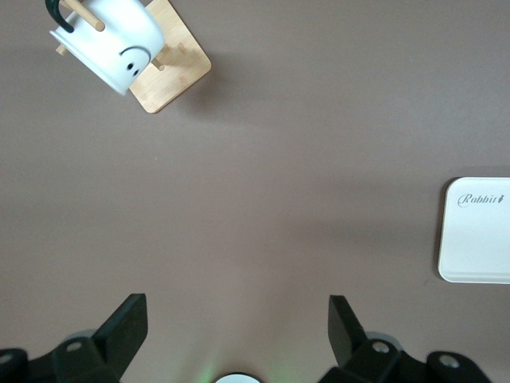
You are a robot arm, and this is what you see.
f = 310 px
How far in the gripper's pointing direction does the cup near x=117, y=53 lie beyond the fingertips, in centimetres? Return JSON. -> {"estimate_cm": 17.9}
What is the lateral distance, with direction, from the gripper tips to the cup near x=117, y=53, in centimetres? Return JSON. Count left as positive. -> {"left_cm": 13.9}
